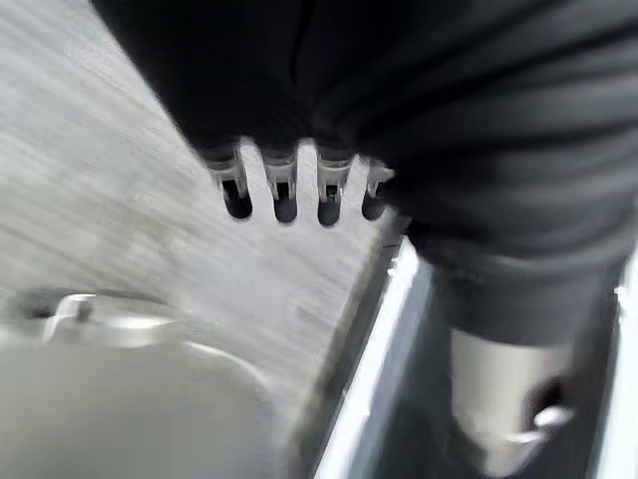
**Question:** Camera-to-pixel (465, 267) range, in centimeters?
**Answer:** 6.8cm

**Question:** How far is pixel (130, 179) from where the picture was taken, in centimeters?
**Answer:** 56.0cm

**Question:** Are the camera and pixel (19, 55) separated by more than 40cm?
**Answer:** Yes

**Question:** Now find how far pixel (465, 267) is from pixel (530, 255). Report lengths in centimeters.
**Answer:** 1.3cm

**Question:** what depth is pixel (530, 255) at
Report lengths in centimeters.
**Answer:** 5.9cm

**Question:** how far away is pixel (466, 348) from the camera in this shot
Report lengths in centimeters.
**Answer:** 8.1cm

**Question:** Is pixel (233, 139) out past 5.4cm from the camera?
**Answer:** Yes

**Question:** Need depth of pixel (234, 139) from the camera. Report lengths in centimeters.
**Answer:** 9.6cm

